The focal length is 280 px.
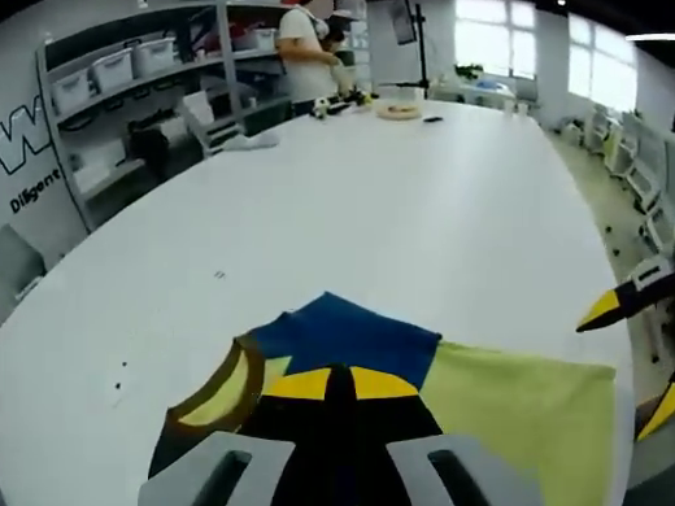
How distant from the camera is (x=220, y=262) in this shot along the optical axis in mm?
412

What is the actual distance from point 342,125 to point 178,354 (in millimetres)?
1005

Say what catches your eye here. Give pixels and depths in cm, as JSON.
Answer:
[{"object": "table stand grey shelves", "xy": [140, 66], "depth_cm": 117.6}, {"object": "person", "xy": [309, 47], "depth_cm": 141.2}]

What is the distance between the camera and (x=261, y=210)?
1.739 ft

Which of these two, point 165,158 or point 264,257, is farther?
point 165,158

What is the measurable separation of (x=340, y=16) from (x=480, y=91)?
7.359 feet

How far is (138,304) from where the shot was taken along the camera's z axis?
13.81 inches

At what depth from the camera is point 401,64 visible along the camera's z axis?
373.5cm

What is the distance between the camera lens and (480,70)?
274.8 centimetres

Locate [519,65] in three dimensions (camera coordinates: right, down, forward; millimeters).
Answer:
(3392, -3482, 3389)

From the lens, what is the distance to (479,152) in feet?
2.271

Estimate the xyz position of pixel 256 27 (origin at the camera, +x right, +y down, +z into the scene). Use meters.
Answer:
(-0.922, -2.511, 2.224)

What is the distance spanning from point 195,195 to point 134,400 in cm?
54.5

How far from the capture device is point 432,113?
1.136 metres

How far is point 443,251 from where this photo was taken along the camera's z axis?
381 millimetres

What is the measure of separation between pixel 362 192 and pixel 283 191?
17.4cm

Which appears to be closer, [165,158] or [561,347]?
[561,347]

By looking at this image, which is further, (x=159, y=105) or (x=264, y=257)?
(x=159, y=105)
